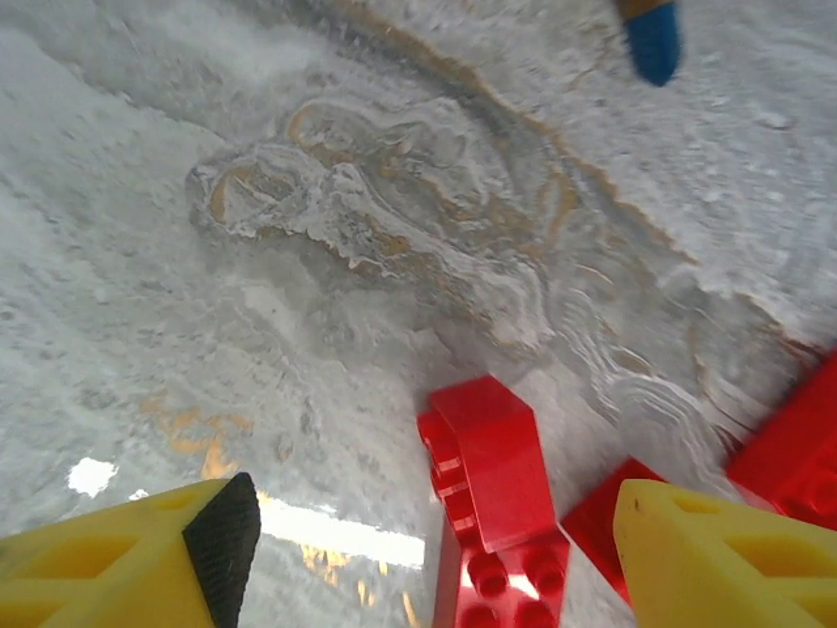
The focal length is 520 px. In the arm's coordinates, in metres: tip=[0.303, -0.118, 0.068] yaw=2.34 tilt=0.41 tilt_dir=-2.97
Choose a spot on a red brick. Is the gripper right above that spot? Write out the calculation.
Red brick: pixel (492, 472)
Going straight down, the gripper lands at: (387, 420)
Offset right in the picture ≈ 0.019 m
Offset up in the picture ≈ -0.005 m
Picture right, in the arm's axes = (cos(yaw), sin(yaw)) = (cos(2.34), sin(2.34)) = (-0.696, 0.718)
Picture up, in the arm's axes = (-sin(yaw), cos(yaw)) = (-0.718, -0.696)
Move = offset right × picture right + offset up × picture up = 0.019 × (-0.696, 0.718) + (-0.005) × (-0.718, -0.696) = (-0.010, 0.017) m
Goal = tip + move = (0.303, -0.118) + (-0.010, 0.017) = (0.293, -0.101) m
Distance to move = √((-0.010)² + 0.017²) = 0.01972 m
Lined up (within 0.02 m)? 0.01972 < 0.02, so yes
